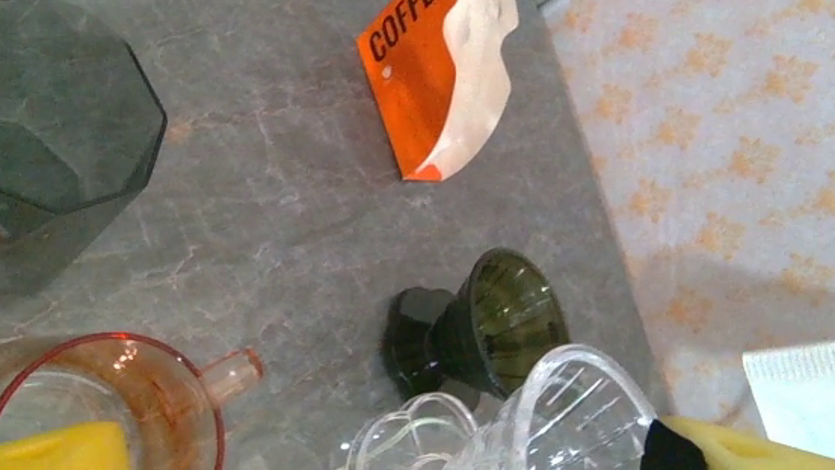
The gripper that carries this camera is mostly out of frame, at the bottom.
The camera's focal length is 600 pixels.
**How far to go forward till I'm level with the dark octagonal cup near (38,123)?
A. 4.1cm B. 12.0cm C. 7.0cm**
B.

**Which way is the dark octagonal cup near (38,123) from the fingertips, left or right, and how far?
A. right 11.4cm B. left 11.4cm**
B.

